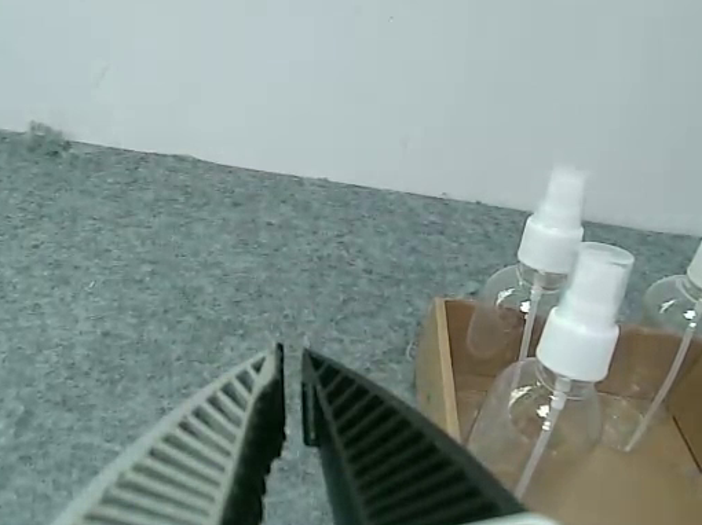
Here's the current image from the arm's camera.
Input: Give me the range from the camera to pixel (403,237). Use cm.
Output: It's 49.3 centimeters away.
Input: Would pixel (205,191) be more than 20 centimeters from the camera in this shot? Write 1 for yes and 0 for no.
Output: 1
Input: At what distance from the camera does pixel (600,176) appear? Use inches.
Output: I'd estimate 21.3 inches.
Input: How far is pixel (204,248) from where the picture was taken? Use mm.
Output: Around 437 millimeters.
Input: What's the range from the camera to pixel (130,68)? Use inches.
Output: It's 19.3 inches away.
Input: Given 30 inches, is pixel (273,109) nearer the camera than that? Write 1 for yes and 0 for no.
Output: 1
